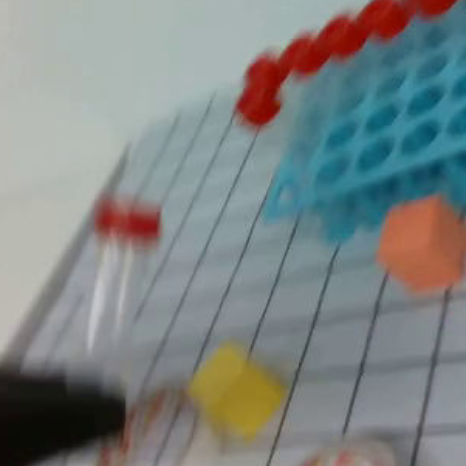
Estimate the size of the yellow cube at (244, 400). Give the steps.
Real size ~ 4.7 cm
Edge pixels: (203, 363), (267, 421)
Size in the image = sqrt((267 - 203)**2 + (421 - 363)**2) = 86 px
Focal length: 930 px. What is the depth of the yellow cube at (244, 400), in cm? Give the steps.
Depth = focal length * real size / size in the image = 930 * 4.7 / 86 = 50.8 cm
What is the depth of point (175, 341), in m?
0.614
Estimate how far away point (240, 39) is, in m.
0.830
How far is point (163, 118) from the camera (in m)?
0.909
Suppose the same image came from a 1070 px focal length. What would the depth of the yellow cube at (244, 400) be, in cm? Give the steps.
Depth = focal length * real size / size in the image = 1070 * 4.7 / 86 = 58.5 cm
